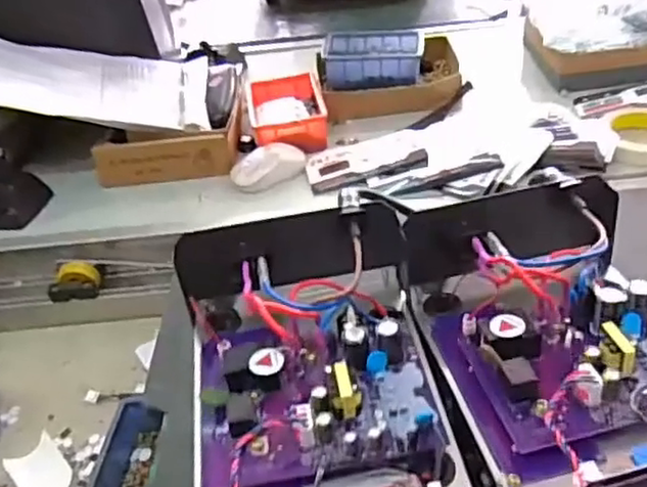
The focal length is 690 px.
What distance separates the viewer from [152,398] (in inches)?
24.13

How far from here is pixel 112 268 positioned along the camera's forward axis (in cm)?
86.1

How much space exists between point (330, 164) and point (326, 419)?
0.544 metres

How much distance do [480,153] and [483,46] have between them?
11.62 inches

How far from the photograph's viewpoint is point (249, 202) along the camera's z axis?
34.22 inches

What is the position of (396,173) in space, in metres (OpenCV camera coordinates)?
(0.090, -0.085, 0.836)

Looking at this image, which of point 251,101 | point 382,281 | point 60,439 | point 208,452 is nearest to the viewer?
point 208,452

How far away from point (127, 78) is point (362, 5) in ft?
1.842

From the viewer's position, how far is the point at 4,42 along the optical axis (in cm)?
98.1

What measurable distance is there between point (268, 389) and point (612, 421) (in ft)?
0.641

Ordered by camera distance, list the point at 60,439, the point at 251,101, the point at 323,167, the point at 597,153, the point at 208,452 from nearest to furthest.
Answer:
the point at 208,452 → the point at 60,439 → the point at 597,153 → the point at 323,167 → the point at 251,101

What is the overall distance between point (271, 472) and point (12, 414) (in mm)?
469

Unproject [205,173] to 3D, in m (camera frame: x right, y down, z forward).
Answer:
(-0.148, -0.089, 0.888)

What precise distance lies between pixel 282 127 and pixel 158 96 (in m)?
0.192

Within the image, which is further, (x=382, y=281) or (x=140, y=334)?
(x=140, y=334)

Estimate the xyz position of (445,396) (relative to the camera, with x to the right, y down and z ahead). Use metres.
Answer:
(0.074, 0.092, 0.407)

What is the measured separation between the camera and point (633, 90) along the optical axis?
913 millimetres

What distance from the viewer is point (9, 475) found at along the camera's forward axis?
666 millimetres

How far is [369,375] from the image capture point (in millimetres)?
409

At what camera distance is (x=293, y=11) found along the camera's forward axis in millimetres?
1373

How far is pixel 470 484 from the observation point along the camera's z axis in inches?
14.25

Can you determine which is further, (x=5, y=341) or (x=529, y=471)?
(x=5, y=341)

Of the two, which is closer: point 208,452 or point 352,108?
point 208,452
